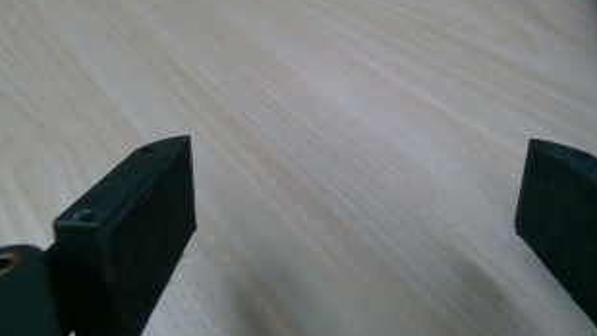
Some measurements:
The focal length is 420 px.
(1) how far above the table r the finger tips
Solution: approx. 2.0 cm
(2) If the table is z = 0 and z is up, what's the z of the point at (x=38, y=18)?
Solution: approx. 0.0 cm
